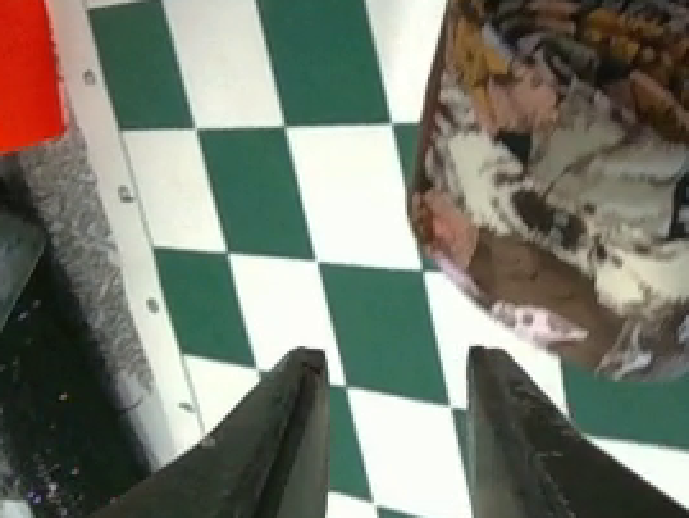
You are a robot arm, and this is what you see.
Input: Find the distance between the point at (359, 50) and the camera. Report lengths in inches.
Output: Close to 10.2 in.
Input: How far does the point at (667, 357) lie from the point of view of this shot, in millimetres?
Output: Depth: 191 mm.
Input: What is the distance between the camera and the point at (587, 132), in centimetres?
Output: About 16.5 cm from the camera.
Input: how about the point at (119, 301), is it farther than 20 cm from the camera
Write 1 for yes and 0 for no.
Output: 1
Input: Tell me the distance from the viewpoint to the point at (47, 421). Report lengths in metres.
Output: 0.381 m from the camera.
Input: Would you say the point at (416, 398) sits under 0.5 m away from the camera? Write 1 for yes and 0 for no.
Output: 1
